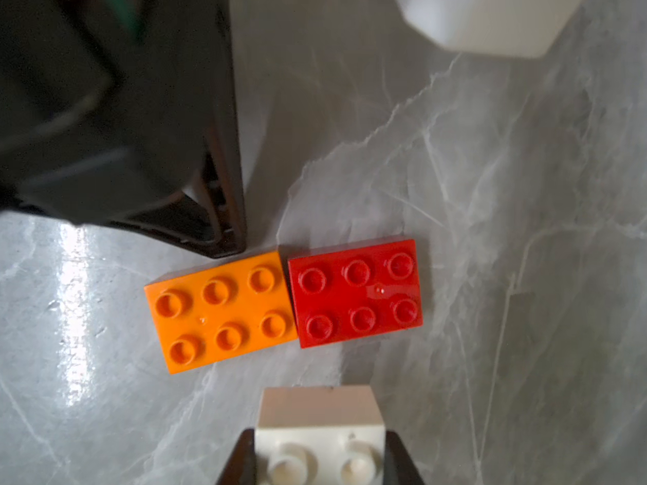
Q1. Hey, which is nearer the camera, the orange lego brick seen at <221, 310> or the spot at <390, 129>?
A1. orange lego brick seen at <221, 310>

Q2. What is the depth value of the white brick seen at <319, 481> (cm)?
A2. 8

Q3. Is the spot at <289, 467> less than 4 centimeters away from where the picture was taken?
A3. No

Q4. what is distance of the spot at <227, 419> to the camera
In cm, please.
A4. 15

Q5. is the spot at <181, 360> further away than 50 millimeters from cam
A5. Yes

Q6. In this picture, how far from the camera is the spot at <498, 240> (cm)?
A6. 15

